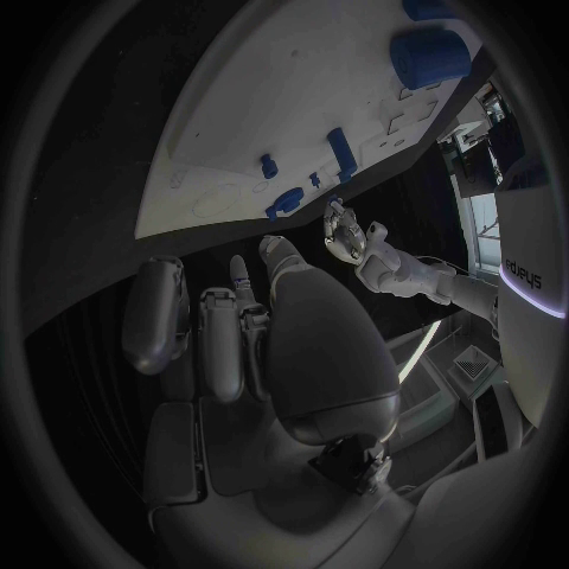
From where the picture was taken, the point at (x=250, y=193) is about 21 cm away.
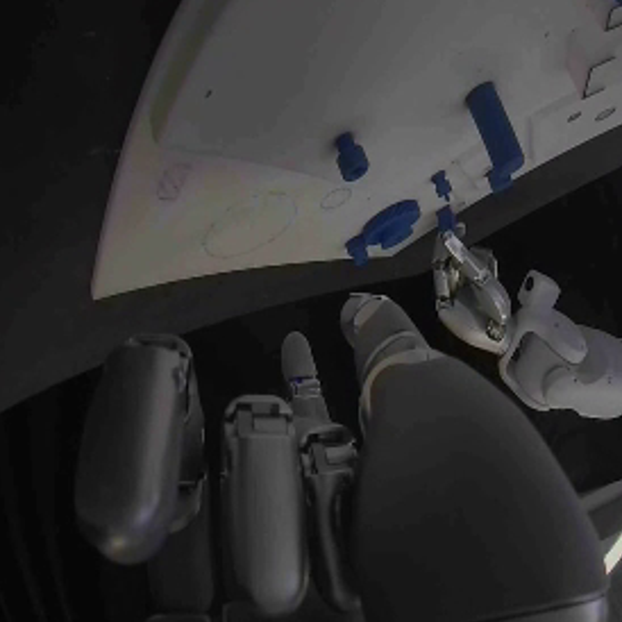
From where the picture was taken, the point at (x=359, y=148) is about 13 cm away.
